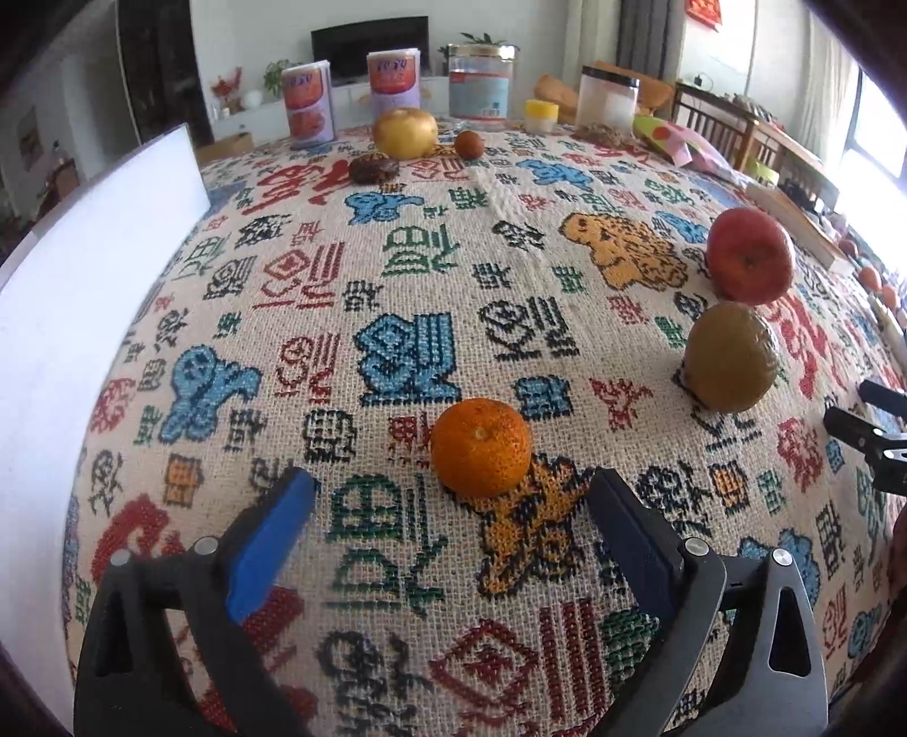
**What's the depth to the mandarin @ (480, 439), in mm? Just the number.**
100

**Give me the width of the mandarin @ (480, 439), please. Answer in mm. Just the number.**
30

